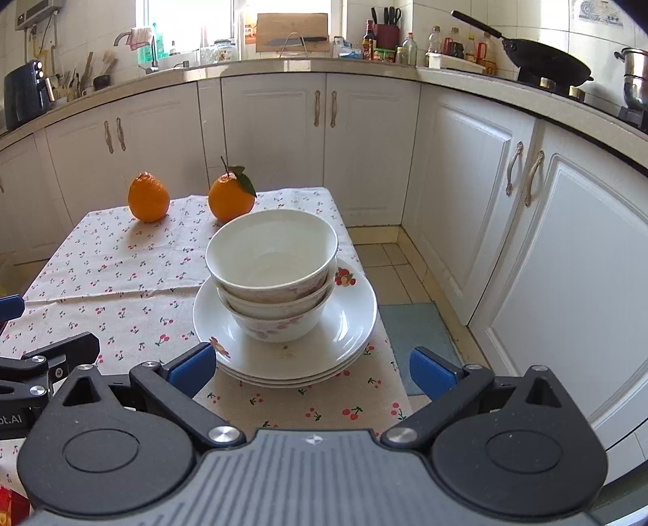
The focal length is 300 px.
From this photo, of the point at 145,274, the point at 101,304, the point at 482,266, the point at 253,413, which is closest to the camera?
the point at 253,413

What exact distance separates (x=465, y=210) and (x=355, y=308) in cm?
76.8

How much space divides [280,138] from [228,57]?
1.909ft

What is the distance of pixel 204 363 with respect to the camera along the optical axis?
0.381 ft

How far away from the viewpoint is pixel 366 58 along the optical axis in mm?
1187

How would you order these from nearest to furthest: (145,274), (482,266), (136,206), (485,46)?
(145,274), (136,206), (482,266), (485,46)

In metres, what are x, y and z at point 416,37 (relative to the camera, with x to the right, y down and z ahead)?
(0.476, -1.112, 1.001)

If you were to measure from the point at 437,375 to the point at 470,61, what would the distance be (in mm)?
1589

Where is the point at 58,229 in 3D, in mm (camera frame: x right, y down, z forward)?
(-1255, -240, 1077)

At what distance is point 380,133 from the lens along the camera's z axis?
43.22 inches

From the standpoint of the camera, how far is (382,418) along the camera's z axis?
0.758 ft

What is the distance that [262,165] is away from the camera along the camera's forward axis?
1.127 m

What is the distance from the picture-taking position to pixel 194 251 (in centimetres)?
41.7

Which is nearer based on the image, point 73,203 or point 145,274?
point 145,274

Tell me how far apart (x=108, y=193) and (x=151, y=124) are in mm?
368

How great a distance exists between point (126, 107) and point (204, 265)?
0.963 meters

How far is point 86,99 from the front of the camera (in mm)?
746

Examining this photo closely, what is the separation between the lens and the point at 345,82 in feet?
3.109

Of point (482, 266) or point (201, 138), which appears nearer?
point (482, 266)

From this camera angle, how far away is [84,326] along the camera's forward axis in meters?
0.292

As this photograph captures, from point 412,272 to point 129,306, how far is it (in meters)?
1.145

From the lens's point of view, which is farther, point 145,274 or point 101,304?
point 145,274

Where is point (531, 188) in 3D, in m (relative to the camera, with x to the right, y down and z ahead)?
(0.537, -0.222, 0.579)
